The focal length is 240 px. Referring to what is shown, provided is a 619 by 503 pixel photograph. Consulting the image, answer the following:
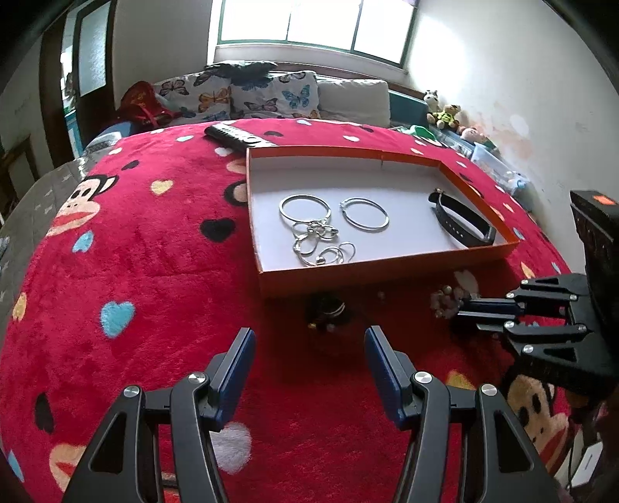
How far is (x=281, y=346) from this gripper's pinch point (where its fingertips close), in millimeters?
21

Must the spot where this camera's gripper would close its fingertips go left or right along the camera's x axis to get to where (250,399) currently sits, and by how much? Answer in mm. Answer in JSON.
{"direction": "left", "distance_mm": 32}

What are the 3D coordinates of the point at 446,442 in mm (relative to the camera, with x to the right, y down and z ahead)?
(37, 47, 44)

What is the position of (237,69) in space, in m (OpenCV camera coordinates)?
(-0.470, -1.291, 1.085)

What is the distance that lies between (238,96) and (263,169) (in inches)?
57.15

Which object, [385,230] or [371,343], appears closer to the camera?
[371,343]

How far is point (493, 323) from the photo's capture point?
128 millimetres

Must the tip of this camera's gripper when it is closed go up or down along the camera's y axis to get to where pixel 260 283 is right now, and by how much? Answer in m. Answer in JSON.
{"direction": "up", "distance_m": 0.026}

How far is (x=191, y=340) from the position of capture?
0.425ft

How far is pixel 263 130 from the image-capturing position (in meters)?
0.365

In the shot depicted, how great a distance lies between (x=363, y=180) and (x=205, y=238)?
0.198 meters

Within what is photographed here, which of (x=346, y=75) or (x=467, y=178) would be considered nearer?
(x=467, y=178)

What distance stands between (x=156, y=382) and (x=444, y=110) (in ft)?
7.961

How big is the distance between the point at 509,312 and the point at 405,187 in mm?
208

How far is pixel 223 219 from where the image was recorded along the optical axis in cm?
20.5

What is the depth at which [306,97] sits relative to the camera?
4.304 feet

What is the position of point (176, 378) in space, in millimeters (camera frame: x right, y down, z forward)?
(-77, 63, 111)

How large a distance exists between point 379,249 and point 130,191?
28.8 cm

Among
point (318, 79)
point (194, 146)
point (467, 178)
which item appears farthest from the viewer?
point (318, 79)

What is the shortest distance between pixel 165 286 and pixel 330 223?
152mm

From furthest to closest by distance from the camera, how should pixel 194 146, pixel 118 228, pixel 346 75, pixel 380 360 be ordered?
pixel 346 75 → pixel 194 146 → pixel 118 228 → pixel 380 360

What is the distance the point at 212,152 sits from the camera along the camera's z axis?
287mm

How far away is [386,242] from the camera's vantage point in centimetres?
20.9

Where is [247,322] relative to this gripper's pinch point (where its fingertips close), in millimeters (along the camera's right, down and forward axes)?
(-39, -1, 14)

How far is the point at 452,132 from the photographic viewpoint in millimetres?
1479

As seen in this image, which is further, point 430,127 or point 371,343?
point 430,127

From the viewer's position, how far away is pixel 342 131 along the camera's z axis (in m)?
0.417
